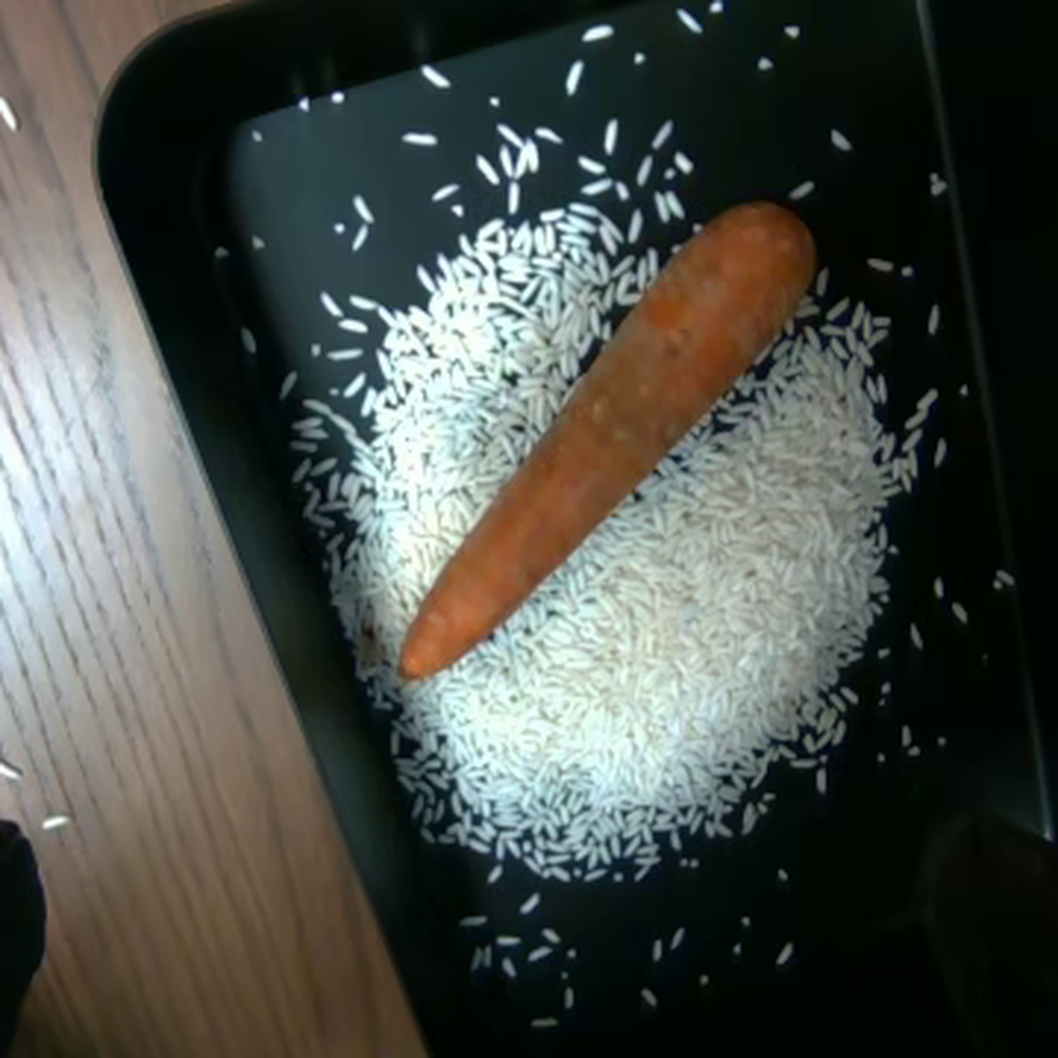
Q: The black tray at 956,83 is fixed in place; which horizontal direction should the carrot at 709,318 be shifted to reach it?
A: right
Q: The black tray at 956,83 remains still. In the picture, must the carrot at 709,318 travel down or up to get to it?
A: up
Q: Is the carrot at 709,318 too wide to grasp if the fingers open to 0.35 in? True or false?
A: True.
